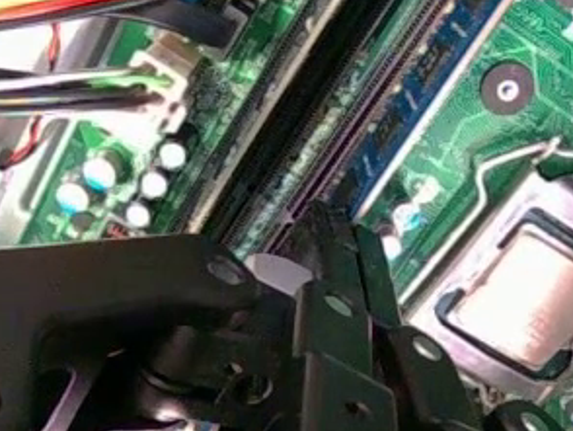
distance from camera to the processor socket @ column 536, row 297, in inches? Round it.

8 in

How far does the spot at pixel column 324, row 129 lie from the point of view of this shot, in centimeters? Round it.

18 cm

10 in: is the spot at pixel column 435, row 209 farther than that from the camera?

no

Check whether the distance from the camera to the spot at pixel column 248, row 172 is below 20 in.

yes

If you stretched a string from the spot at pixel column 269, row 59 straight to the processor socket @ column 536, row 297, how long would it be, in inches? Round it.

3 in

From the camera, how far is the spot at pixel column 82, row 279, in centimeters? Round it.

10 cm

